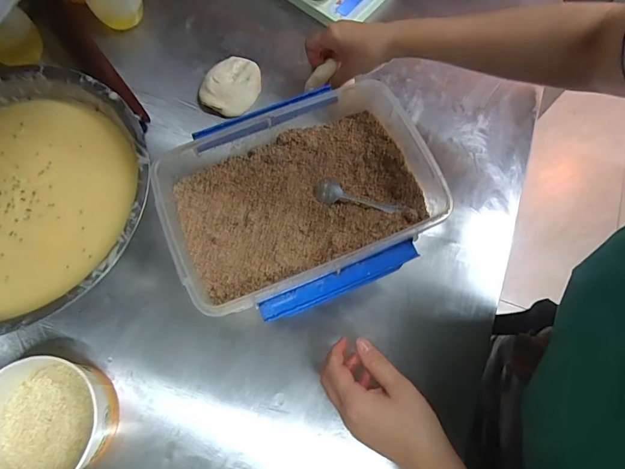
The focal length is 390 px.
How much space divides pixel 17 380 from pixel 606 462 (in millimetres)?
540

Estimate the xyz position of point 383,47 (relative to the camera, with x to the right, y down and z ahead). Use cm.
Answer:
(8.7, -22.8, 48.2)

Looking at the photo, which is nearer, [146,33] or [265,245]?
[265,245]

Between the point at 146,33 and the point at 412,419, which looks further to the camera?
the point at 146,33

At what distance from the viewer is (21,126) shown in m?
0.501

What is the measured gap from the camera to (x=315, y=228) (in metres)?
0.493

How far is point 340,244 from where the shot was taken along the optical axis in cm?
45.0

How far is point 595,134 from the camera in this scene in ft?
4.942

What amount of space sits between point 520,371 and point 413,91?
404mm

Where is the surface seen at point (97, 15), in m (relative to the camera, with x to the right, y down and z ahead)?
(-0.335, -0.340, 0.613)

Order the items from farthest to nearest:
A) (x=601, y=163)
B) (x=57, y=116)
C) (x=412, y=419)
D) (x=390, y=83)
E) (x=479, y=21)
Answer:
(x=601, y=163), (x=390, y=83), (x=57, y=116), (x=479, y=21), (x=412, y=419)

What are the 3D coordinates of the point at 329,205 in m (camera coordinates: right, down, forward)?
(0.021, -0.036, 0.499)

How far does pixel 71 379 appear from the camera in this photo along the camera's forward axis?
0.443 metres

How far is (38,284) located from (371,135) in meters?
0.428

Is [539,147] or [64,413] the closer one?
[64,413]

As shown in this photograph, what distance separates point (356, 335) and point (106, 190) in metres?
0.351

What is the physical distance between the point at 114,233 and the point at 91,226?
0.028 m

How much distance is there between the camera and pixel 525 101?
23.17 inches

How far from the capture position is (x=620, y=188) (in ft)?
4.796

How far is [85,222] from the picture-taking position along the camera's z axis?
463mm

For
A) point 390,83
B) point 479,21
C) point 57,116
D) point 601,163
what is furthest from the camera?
point 601,163

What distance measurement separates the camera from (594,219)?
1432 mm

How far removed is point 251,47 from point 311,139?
0.764 ft
